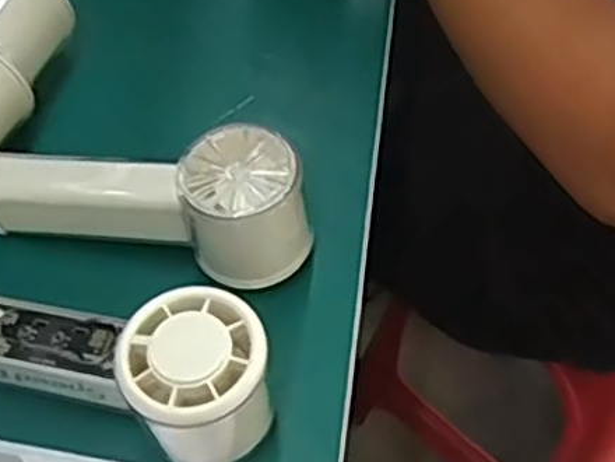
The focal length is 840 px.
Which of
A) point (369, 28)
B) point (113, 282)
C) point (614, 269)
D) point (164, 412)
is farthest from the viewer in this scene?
point (614, 269)

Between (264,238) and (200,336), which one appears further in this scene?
(264,238)

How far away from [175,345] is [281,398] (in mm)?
73

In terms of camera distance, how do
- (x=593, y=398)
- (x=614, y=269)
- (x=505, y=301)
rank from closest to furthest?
1. (x=614, y=269)
2. (x=505, y=301)
3. (x=593, y=398)

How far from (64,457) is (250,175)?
5.64 inches

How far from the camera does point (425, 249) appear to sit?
662 mm

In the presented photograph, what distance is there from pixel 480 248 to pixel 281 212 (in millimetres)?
298

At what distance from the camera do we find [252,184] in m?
0.372

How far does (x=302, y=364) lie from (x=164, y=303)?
81 millimetres

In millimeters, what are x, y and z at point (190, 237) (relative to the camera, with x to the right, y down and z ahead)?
(-54, 3, 389)

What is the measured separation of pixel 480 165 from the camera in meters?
0.607

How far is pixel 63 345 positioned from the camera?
340 millimetres

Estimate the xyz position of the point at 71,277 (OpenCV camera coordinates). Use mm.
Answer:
(-115, 23, 405)

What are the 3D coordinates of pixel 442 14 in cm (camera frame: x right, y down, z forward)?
(7.4, -11.8, 45.8)

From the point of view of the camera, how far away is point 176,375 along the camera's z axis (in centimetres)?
31.2

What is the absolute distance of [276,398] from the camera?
37.2 centimetres

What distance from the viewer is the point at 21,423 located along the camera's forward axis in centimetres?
36.2

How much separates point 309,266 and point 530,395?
2.571 feet

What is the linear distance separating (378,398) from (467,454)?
0.429ft

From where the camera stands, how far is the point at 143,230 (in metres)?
0.392

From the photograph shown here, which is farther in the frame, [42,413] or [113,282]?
[113,282]

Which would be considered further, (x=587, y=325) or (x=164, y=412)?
(x=587, y=325)

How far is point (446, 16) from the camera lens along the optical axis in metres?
0.457
